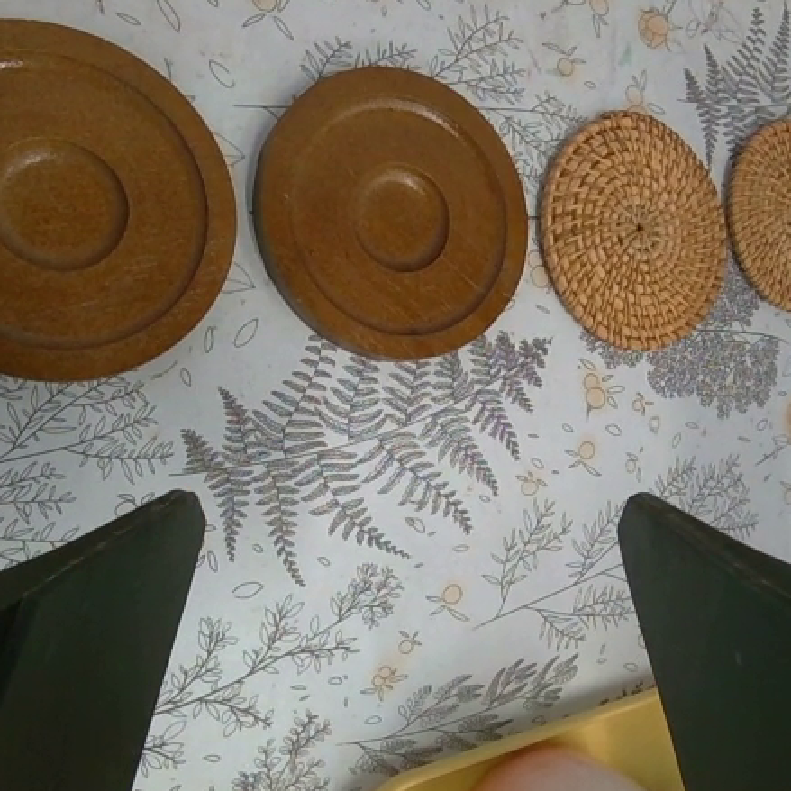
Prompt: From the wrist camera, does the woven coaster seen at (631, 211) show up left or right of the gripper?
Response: To reach the woven coaster seen at (631, 211), the hand has to go right.

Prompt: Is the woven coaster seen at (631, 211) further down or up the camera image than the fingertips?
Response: The woven coaster seen at (631, 211) is further up in the camera image.

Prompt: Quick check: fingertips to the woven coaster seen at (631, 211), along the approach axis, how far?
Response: Measured along the approach axis, the fingertips are short of the woven coaster seen at (631, 211) by 19.1 cm.

